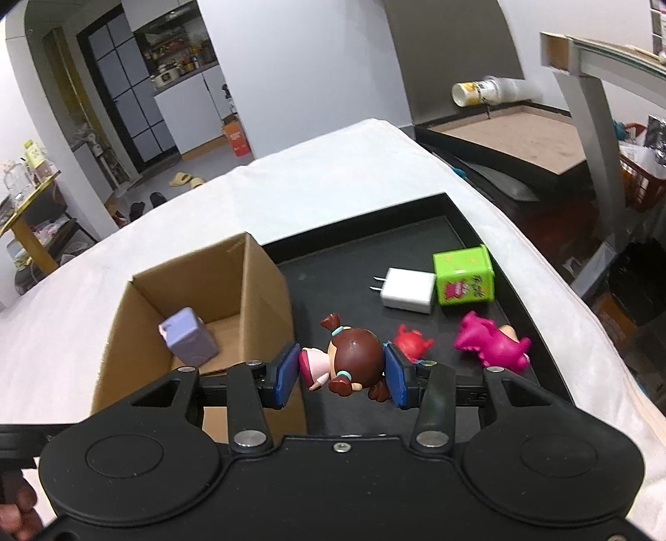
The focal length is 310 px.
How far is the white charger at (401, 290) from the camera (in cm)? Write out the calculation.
Real size ~ 3.9 cm
Endpoints: (399, 308), (405, 269)
Size in the image = sqrt((405 - 399)**2 + (308 - 269)**2) = 39 px
Distance from the camera = focal length * real size / size in the image = 310 * 3.9 / 39 = 31.0 cm
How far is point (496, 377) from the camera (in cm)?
8.1
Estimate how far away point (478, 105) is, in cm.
65.4
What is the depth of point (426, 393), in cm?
7.8
